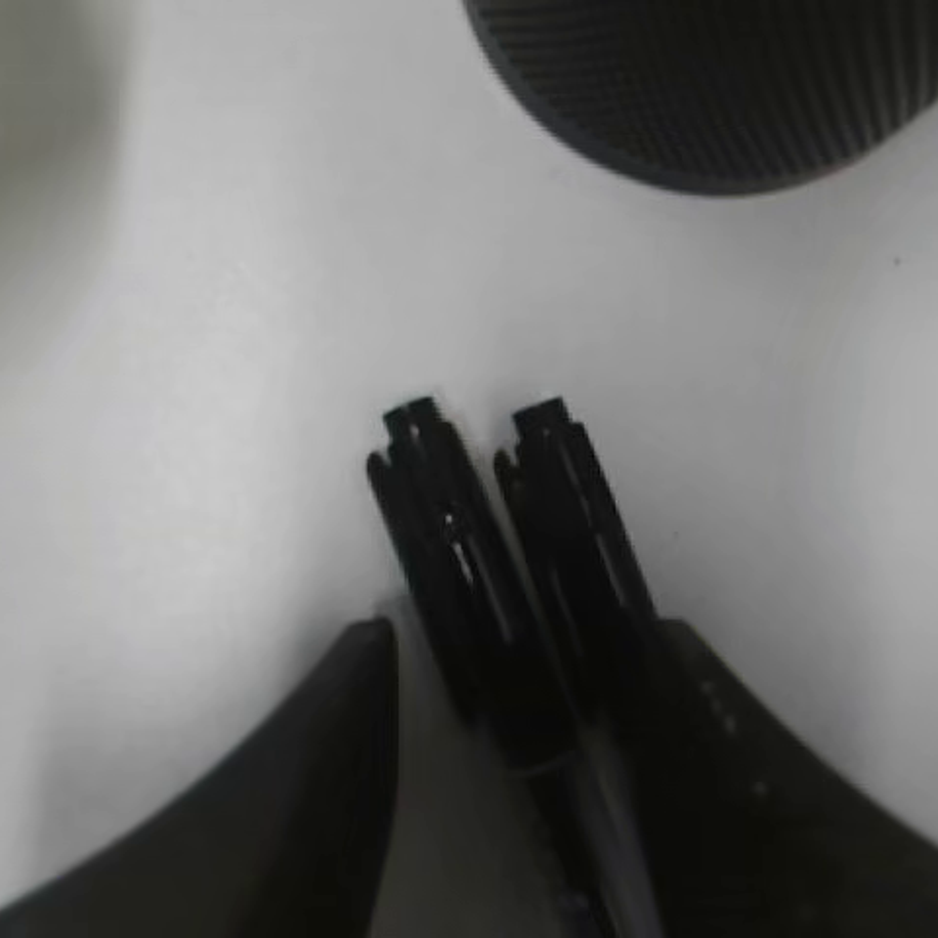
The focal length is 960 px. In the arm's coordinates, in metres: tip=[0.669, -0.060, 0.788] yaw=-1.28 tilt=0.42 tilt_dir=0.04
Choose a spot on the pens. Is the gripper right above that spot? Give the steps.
Pens: at (456, 567)
Spot straight below the gripper: (516, 717)
Error right in the picture ≈ -0.007 m
Error up in the picture ≈ 0.018 m
Picture right, in the arm's axes = (cos(yaw), sin(yaw)) = (cos(-1.28), sin(-1.28)) = (0.287, -0.958)
Picture up, in the arm's axes = (-sin(yaw), cos(yaw)) = (0.958, 0.287)
Move = error right × picture right + error up × picture up = -0.007 × (0.287, -0.958) + 0.018 × (0.958, 0.287) = (0.015, 0.012) m
Target = tip + move = (0.669, -0.060) + (0.015, 0.012) = (0.684, -0.048) m
Length of the move = √(0.015² + 0.012²) = 0.019 m
Lined up (within 0.02 m)? 0.019 < 0.02, so yes
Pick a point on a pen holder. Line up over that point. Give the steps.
Pen holder: at (768, 79)
Spot straight below the gripper: (516, 717)
Error right in the picture ≈ 0.024 m
Error up in the picture ≈ 0.072 m
Picture right, in the arm's axes = (cos(yaw), sin(yaw)) = (cos(-1.28), sin(-1.28)) = (0.287, -0.958)
Picture up, in the arm's axes = (-sin(yaw), cos(yaw)) = (0.958, 0.287)
Move = error right × picture right + error up × picture up = 0.024 × (0.287, -0.958) + 0.072 × (0.958, 0.287) = (0.076, -0.002) m
Target = tip + move = (0.669, -0.060) + (0.076, -0.002) = (0.745, -0.062) m
Length of the move = √(0.076² + (-0.002)²) = 0.076 m
Lined up already (within 0.02 m)? 0.076 ≥ 0.02, so no
